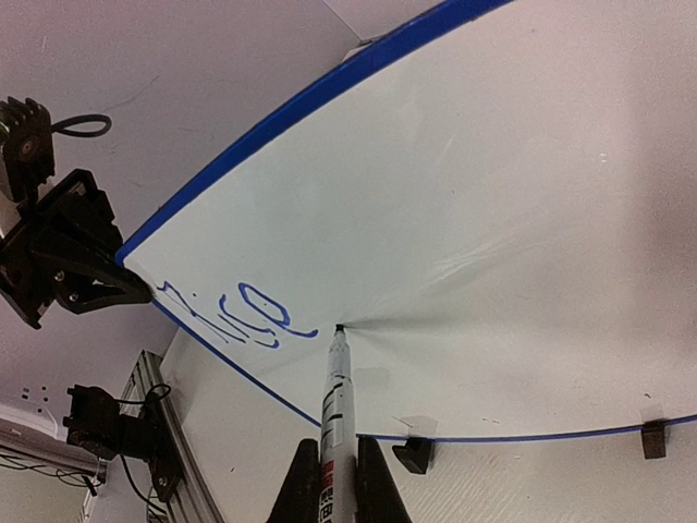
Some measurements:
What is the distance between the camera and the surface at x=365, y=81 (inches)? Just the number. 3.0
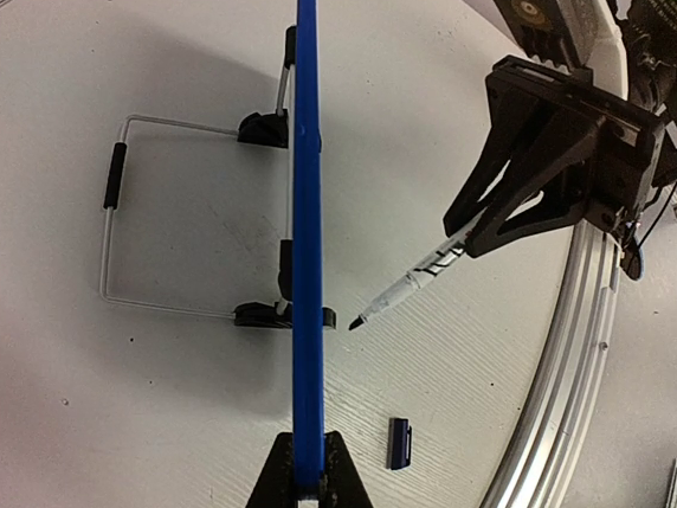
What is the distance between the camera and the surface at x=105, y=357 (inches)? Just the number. 9.4
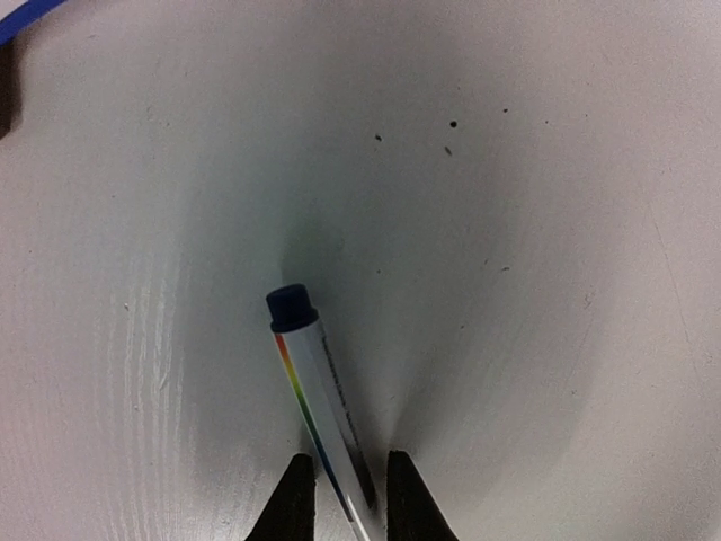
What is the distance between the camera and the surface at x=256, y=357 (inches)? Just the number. 3.5
